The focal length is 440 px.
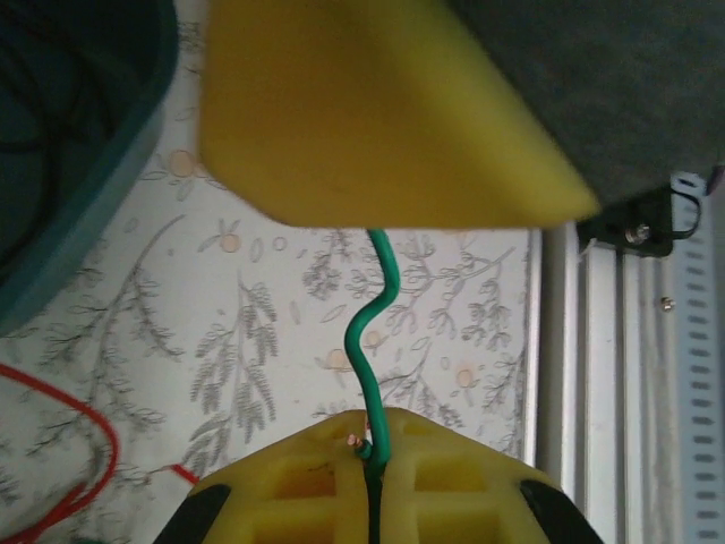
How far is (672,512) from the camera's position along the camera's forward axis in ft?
0.856

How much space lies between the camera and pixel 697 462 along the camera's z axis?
27.3 centimetres

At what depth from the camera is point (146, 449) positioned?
17.9 centimetres

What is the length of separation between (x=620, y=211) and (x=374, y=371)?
0.612 feet

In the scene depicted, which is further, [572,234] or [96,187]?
[572,234]

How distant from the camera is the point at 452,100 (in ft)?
0.102

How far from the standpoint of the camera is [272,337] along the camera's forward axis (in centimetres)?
20.2

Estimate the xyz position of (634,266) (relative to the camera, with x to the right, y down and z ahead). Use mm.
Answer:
(173, -4, 282)

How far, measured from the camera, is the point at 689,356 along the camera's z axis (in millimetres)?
285

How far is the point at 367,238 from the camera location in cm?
22.5

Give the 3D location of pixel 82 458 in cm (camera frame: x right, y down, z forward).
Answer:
(-11.1, 7.3, 17.1)

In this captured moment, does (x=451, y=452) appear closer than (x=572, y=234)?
Yes

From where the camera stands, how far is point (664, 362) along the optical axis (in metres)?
0.277

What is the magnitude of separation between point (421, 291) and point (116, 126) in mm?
160

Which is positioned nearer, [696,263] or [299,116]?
[299,116]

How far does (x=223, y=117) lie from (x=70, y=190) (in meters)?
0.177

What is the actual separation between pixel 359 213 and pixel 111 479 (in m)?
0.184
